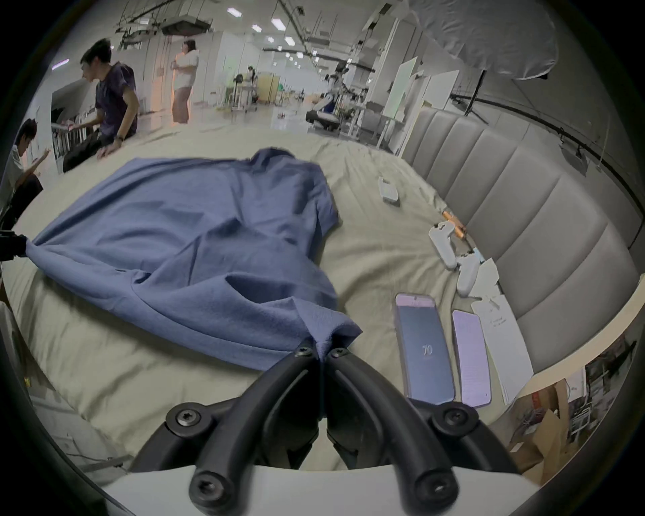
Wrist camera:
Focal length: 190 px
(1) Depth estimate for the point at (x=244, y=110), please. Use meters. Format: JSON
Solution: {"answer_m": 3.829}
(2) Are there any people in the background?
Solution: Yes, there are people there.
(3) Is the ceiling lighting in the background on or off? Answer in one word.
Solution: On
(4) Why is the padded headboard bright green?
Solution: It isn't green; it's grey.
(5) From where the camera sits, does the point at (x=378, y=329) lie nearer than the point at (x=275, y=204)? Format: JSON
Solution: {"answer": true}
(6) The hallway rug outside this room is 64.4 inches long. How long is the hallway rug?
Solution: 64.4 inches
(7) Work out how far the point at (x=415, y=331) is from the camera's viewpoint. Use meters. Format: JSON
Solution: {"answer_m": 0.217}
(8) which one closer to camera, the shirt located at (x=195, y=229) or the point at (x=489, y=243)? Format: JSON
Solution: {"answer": "shirt located at (x=195, y=229)"}
